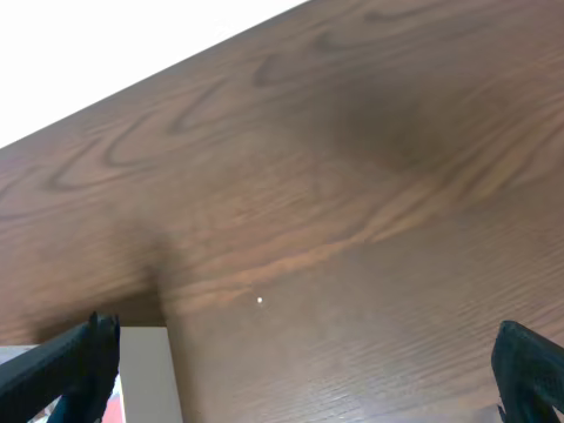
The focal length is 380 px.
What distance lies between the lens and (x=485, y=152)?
1.306 feet

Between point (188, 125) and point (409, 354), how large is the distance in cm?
39.0

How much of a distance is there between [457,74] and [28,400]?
48.3cm

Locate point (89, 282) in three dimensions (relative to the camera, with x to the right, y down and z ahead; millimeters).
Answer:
(-240, 89, 492)

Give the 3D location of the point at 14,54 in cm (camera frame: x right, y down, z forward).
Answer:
(-33.2, -19.5, 49.0)

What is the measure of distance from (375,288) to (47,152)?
508 millimetres

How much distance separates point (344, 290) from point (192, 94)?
1.111ft

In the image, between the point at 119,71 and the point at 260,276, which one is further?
the point at 119,71

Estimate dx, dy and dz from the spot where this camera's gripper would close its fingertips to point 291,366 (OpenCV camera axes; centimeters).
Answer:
(0.5, 12.5, 29.9)

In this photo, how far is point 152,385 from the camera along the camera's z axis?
1.216ft

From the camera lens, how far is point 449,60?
0.442 m

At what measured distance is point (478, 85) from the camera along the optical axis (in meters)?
0.422

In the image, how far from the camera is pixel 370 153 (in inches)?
17.15

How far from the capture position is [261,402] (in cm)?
39.2

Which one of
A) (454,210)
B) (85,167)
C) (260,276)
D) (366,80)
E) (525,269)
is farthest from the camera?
(85,167)

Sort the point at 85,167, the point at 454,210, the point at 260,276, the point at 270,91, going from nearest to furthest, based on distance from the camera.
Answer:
the point at 454,210, the point at 260,276, the point at 270,91, the point at 85,167

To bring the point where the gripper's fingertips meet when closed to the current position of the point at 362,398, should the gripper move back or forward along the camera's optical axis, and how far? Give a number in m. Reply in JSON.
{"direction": "forward", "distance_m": 0.271}

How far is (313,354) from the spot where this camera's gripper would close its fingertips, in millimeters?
317

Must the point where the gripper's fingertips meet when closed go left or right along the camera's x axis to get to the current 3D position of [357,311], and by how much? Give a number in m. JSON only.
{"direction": "right", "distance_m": 0.073}

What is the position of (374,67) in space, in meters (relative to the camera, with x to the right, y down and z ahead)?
(0.115, -0.179, 0.467)

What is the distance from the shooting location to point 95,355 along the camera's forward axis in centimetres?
9.0

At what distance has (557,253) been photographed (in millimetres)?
351

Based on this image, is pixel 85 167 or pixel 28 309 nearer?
pixel 28 309

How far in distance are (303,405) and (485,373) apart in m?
0.177

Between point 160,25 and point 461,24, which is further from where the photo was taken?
point 160,25

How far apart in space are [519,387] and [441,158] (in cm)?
36.6

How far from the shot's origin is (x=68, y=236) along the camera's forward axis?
522 mm
